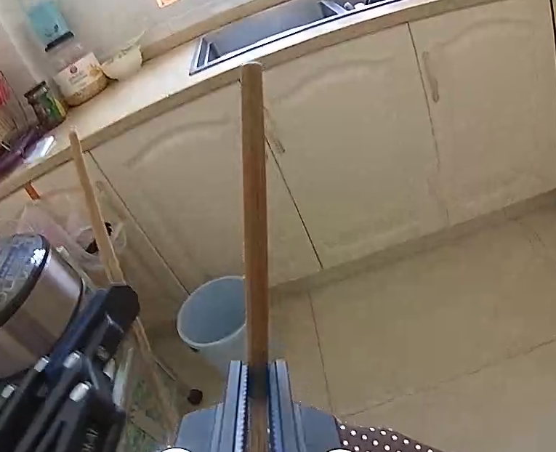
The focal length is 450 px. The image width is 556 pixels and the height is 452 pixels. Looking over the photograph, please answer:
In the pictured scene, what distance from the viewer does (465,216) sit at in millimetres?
1328

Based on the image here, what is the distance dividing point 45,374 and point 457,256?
4.405ft

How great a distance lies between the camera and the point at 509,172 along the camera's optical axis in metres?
1.24

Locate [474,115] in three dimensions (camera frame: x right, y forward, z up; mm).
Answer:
(534, 1111, 305)

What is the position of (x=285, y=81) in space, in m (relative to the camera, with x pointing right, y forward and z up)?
(0.021, 1.024, 0.342)

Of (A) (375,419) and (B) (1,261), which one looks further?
(A) (375,419)

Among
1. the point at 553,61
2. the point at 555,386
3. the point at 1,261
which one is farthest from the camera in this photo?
the point at 553,61

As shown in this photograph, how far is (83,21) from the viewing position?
4.345 ft

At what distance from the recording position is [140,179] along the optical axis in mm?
1141

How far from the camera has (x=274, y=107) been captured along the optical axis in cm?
106.2

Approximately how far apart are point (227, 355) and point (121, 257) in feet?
1.38

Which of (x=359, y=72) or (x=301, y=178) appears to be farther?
(x=301, y=178)

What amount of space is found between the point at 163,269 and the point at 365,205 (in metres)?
0.64

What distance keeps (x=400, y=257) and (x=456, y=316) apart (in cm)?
29.1

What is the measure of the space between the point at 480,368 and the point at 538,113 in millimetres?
736

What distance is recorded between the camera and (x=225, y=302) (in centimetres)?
128.5

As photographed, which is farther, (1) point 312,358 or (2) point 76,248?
(1) point 312,358

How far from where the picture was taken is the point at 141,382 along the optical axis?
104.4 centimetres

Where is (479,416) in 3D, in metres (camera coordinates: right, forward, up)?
(0.500, 0.947, -0.456)

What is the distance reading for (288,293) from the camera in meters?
1.46

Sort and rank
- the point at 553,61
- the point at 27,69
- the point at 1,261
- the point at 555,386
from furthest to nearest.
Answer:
the point at 27,69, the point at 553,61, the point at 555,386, the point at 1,261

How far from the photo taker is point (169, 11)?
1.38 m

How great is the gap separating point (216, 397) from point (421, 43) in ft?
3.70
